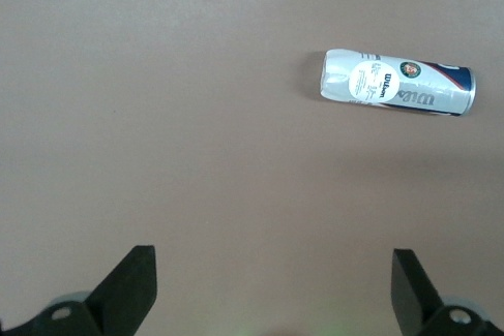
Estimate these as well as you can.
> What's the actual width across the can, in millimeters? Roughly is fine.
approx. 70 millimetres
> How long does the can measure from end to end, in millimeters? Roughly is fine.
approx. 218 millimetres
